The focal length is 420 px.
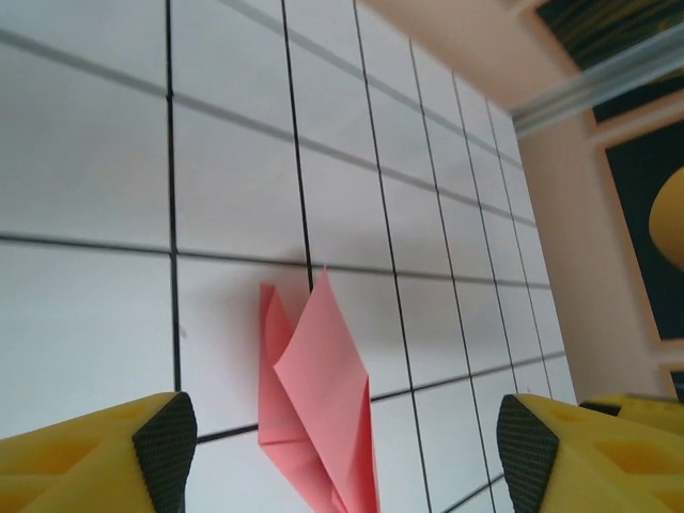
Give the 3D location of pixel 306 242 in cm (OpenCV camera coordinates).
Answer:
(-2.5, -1.2, 30.7)

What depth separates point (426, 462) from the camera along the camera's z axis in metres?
0.343

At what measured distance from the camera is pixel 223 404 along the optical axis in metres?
0.233

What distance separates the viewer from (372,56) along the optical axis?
17.33 inches

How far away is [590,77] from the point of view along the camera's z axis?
671 millimetres

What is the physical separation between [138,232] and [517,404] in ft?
0.668

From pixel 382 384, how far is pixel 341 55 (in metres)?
0.301

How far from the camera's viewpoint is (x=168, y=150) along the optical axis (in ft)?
0.811

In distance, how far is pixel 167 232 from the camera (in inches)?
9.24

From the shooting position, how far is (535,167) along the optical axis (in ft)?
2.454

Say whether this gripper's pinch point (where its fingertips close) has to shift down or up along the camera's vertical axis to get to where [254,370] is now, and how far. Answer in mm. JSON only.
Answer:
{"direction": "down", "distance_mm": 32}

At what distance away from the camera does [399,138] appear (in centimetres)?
43.7

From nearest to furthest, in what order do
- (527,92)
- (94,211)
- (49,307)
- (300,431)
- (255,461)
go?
1. (49,307)
2. (94,211)
3. (255,461)
4. (300,431)
5. (527,92)

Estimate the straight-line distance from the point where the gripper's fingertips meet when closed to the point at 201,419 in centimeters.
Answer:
15.7

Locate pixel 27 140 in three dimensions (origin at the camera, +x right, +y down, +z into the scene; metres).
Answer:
(-0.147, -0.056, 0.196)

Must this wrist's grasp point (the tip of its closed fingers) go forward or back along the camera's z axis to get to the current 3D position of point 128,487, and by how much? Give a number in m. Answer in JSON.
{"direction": "back", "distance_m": 0.026}

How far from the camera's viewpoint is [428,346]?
1.255 ft

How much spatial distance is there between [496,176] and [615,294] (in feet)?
0.881

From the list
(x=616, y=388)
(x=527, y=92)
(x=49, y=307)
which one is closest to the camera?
(x=49, y=307)

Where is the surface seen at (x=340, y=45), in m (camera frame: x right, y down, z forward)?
(0.000, -0.204, 0.403)

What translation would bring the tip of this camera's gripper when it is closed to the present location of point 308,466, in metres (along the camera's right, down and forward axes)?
(-0.021, 0.095, 0.168)

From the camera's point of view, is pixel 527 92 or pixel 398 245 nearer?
pixel 398 245

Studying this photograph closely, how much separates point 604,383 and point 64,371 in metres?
0.713

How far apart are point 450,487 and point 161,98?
368 mm

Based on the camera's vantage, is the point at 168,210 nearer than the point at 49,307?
No

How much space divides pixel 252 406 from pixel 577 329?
0.607m

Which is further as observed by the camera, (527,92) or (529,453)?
(527,92)
